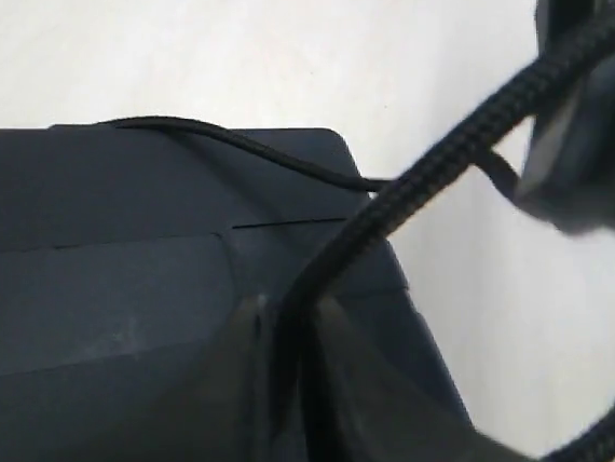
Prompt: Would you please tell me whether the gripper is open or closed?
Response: I can't tell from this view, because the gripper's fingers can't be clearly made out.

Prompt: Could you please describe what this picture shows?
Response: A close-up view shows dark, braided-looking cords crossing in front of a dark, flat-sided object with rounded corners on a pale surface, with a blurry dark shape at the right edge.

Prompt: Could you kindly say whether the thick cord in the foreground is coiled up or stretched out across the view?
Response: It is stretched out across the view.

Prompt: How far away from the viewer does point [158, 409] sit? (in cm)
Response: ~7.0 cm

